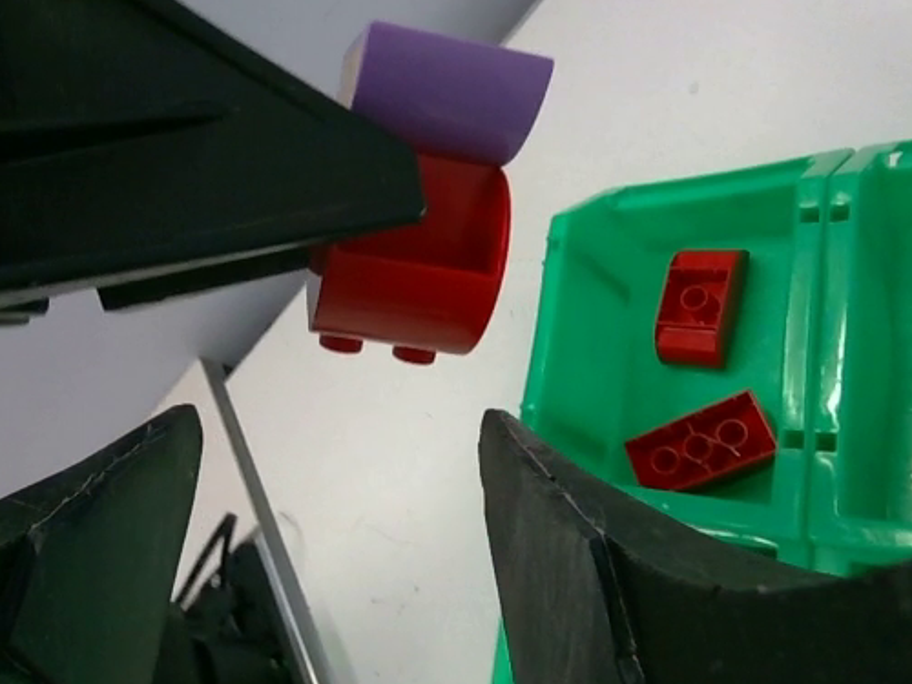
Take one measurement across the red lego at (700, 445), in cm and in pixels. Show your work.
Real size ≈ 3.4 cm
Endpoints: (688, 414), (715, 482)
Size in pixels = √((715 − 688)² + (482 − 414)²) = 73 px
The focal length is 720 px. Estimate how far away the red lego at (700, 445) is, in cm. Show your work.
Depth = focal length × real size / size in pixels = 720 × 3.4 / 73 = 33.5 cm
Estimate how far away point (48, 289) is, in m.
0.108
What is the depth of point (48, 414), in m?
0.660
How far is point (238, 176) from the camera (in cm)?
11.5
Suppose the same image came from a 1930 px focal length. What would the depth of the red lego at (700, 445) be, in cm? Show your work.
Depth = focal length × real size / size in pixels = 1930 × 3.4 / 73 = 89.9 cm
